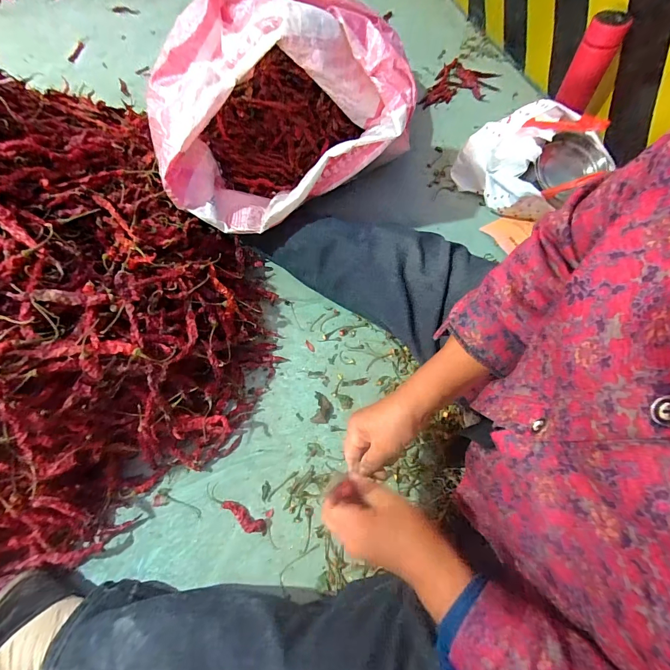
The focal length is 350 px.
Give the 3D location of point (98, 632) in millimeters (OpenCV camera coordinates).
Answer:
(-257, 323, 385)

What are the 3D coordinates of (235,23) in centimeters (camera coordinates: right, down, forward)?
(-12.9, -40.7, 46.2)

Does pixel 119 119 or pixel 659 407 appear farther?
pixel 119 119

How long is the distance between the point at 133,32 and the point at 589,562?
1661mm

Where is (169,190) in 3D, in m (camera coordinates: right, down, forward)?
(-0.245, -0.214, 0.524)

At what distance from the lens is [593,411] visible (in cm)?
19.8

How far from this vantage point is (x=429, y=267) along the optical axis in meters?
0.491

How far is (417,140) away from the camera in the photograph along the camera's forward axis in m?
0.846

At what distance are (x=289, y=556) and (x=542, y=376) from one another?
1.303ft

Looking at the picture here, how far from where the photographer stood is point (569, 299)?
8.98 inches

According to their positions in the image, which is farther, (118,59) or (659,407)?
(118,59)

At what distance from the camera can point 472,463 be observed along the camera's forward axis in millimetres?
379

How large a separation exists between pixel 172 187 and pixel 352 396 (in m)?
0.418

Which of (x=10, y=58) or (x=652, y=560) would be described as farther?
(x=10, y=58)

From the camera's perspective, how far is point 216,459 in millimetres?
531

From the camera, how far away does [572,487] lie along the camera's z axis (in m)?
0.219

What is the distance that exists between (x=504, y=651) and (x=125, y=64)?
5.089 ft

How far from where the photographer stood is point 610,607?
19.0 centimetres

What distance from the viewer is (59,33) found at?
3.834 feet

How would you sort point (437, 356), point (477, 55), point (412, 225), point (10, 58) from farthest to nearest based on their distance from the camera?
point (10, 58) → point (477, 55) → point (412, 225) → point (437, 356)

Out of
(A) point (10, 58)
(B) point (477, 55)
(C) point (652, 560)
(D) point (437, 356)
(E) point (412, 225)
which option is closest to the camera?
(C) point (652, 560)

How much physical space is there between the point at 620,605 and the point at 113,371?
51.2cm

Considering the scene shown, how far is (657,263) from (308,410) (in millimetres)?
453
